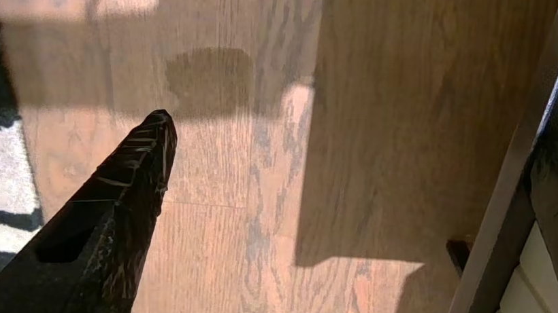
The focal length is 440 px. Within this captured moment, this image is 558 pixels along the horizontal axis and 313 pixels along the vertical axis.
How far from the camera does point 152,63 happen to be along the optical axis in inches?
15.56

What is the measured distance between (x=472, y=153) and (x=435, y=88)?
82 millimetres

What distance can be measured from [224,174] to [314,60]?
146mm

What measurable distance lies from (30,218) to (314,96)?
0.322 metres

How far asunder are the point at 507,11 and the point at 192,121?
0.969 feet

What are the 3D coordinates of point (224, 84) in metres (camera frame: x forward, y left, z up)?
(0.402, 0.049, 0.065)

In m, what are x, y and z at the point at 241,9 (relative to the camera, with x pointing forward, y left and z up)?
(0.372, 0.031, 0.123)

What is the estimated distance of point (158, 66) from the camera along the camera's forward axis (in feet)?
1.301

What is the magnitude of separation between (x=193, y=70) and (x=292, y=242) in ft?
0.692

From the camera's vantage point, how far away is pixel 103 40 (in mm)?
387

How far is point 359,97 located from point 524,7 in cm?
15.8

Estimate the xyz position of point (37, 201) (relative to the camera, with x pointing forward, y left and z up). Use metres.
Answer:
(0.461, 0.247, -0.047)

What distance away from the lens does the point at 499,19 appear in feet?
1.198

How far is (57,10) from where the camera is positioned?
0.377m

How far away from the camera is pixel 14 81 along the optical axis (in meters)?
0.404

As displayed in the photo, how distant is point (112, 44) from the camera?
1.275ft

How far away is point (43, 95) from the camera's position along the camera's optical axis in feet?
1.345

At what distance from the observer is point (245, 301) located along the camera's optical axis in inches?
20.53
